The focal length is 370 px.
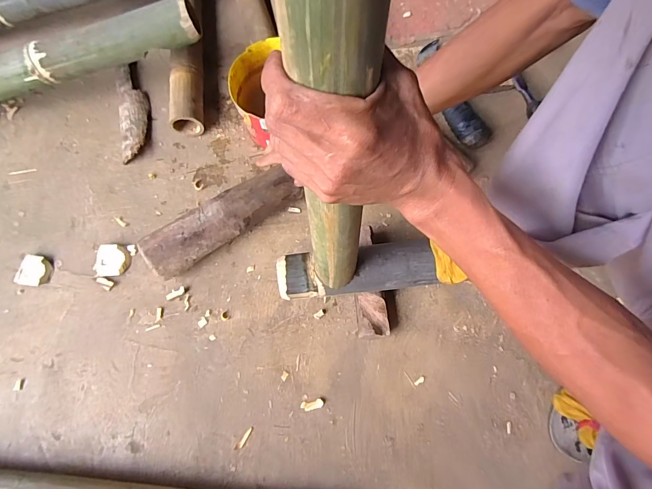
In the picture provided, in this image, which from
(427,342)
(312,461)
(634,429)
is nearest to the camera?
(634,429)

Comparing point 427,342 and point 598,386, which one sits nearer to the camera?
point 598,386

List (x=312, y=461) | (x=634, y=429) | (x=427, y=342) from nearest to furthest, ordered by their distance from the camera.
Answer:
(x=634, y=429) → (x=312, y=461) → (x=427, y=342)

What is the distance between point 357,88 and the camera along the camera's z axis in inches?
7.48

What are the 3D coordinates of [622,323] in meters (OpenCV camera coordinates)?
(0.179, 0.048, 0.221)

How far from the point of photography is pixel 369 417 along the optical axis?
1.707 ft

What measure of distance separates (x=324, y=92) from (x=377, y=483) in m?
0.507

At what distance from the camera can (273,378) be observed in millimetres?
534

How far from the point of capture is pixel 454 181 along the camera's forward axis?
9.06 inches

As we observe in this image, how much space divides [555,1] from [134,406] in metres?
0.665

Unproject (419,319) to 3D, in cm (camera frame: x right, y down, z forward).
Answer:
(14.3, 11.5, 56.2)

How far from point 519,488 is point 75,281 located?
0.705m

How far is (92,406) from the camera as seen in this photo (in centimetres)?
51.9

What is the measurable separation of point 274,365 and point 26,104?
660 millimetres

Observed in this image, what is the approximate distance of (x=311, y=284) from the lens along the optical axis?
1.608 ft

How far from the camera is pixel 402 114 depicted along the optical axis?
0.210 m

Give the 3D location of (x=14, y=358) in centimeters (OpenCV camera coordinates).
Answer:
(-45.5, 16.6, 53.6)

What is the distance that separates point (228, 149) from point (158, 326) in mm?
318

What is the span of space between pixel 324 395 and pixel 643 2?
50.8cm

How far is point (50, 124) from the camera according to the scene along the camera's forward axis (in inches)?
26.20

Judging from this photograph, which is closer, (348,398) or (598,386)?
(598,386)

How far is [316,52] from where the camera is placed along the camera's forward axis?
0.548 feet

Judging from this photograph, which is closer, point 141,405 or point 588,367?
point 588,367
